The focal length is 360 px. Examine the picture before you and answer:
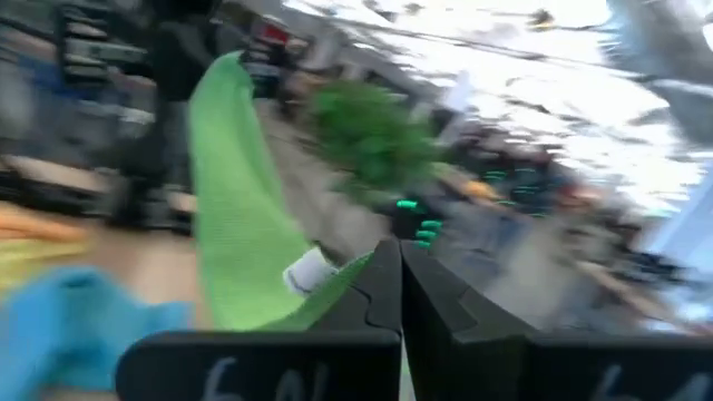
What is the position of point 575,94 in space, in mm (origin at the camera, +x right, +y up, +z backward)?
(2320, 1124, -3847)

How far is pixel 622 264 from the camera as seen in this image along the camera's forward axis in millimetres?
3019

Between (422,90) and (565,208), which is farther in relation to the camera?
(422,90)

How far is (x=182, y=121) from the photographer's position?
2.132ft

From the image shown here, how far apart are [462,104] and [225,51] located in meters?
4.466

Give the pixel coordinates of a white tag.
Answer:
[306, 271]

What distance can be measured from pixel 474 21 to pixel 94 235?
476.7cm

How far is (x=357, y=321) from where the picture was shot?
6.3cm

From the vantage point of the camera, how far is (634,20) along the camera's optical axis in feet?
11.375

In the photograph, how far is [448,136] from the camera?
4.482 meters

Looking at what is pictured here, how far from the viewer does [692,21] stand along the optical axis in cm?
325.0

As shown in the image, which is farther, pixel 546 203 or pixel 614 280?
pixel 546 203

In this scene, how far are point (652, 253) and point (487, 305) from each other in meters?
3.897

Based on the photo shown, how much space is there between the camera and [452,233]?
388.0cm

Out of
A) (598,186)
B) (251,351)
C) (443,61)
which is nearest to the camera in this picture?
(251,351)

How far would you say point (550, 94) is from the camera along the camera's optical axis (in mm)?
3968

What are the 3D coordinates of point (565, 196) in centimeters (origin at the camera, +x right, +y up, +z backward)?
(215.2, 3.1, -374.9)

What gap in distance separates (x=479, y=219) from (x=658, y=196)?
1683mm
